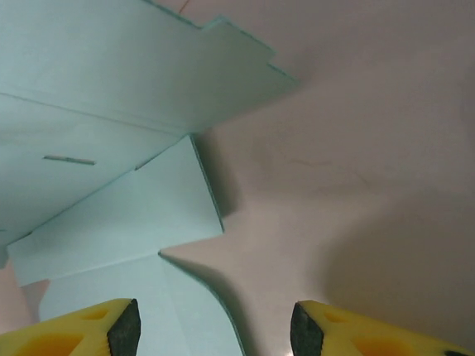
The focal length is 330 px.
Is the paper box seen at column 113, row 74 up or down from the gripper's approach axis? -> up
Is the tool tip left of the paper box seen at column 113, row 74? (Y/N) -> N
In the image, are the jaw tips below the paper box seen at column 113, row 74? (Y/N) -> Y
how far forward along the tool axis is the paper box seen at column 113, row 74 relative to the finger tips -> about 0.8 centimetres
